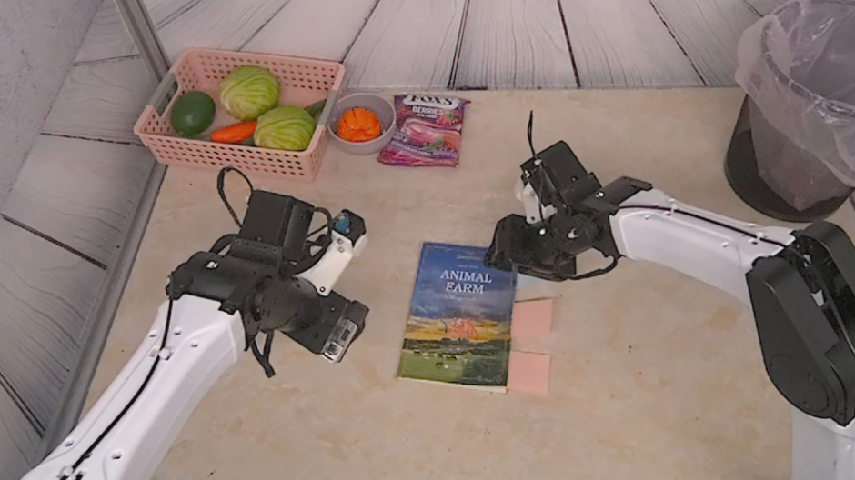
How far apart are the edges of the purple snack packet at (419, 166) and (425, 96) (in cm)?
12.5
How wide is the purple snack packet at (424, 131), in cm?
11.7
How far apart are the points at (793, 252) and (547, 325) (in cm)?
41.8
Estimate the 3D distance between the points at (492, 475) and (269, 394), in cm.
30.1
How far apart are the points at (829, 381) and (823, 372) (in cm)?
0.8
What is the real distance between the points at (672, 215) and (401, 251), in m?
0.49
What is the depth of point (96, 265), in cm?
102.4
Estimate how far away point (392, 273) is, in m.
1.00
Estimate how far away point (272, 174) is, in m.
1.10
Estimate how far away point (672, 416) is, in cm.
86.5
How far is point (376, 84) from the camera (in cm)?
126.3
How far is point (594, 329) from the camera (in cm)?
94.4
